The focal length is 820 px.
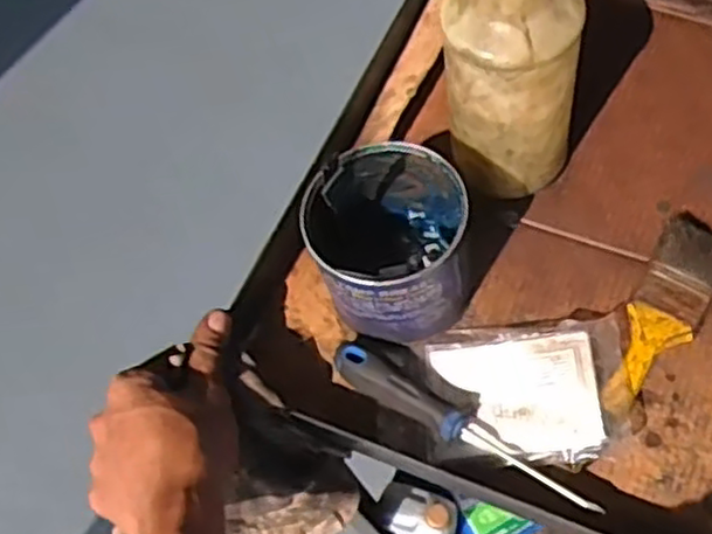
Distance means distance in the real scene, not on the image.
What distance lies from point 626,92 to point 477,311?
0.729 ft

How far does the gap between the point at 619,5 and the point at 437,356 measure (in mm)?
345

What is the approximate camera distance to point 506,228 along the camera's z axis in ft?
1.957

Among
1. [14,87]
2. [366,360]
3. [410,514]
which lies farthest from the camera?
[14,87]

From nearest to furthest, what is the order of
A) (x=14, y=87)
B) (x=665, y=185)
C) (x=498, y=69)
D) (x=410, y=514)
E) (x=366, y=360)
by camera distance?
(x=498, y=69)
(x=366, y=360)
(x=665, y=185)
(x=410, y=514)
(x=14, y=87)

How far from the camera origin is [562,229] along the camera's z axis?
1.920ft

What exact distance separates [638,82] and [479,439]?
1.053 feet

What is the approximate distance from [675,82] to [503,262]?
210mm

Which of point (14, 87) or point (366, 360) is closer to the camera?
point (366, 360)

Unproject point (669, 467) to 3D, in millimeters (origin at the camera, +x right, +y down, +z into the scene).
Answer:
(198, 127, 497)

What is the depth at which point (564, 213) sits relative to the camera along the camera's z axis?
0.591 metres

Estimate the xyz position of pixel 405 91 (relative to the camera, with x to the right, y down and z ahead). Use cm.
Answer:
(4.0, -13.7, 64.9)

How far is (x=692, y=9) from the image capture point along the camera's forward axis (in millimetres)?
657

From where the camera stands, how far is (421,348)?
0.566m

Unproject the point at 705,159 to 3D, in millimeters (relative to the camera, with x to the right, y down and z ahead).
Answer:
(263, -81, 594)

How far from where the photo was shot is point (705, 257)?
0.537 meters

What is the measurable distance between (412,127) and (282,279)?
16.8 cm

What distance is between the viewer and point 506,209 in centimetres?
59.8

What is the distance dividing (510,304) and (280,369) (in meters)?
0.164

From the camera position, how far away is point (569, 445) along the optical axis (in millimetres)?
495

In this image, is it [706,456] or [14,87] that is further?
[14,87]

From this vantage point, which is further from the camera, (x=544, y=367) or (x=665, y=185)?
(x=665, y=185)

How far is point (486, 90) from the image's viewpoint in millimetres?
502
